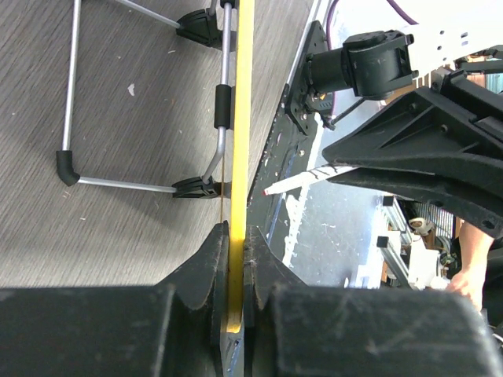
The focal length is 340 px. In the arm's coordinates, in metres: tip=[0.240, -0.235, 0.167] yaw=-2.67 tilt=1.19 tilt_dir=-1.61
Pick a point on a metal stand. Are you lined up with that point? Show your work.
Metal stand: pixel (141, 184)
Going straight down, the gripper lands at: (70, 224)
Offset right in the image ~ 0.059 m
Offset up in the image ~ 0.033 m
Image right, in the arm's axes = (cos(yaw), sin(yaw)) = (cos(-2.67), sin(-2.67)) = (-0.891, -0.454)
Image up, in the arm's axes = (-sin(yaw), cos(yaw)) = (0.454, -0.891)
Move = offset right * image right + offset up * image up = 0.059 * (-0.891, -0.454) + 0.033 * (0.454, -0.891) = (-0.038, -0.056) m
New position = tip + move = (0.240, -0.235) + (-0.038, -0.056) = (0.202, -0.291) m
Length of the move = sqrt((-0.038)**2 + (-0.056)**2) = 0.068 m
Lined up (within 0.02 m)? 0.068 >= 0.02, so no
